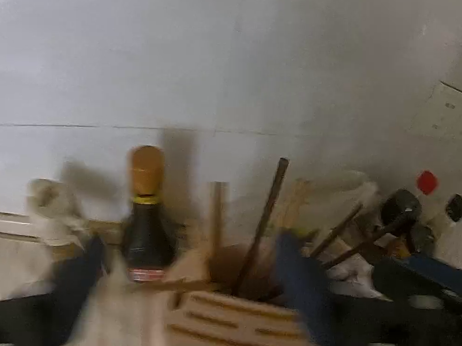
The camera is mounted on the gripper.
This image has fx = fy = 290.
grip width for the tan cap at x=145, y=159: 2.8 cm.
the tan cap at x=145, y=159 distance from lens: 24.2 cm.
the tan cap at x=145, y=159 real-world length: 4.4 cm.
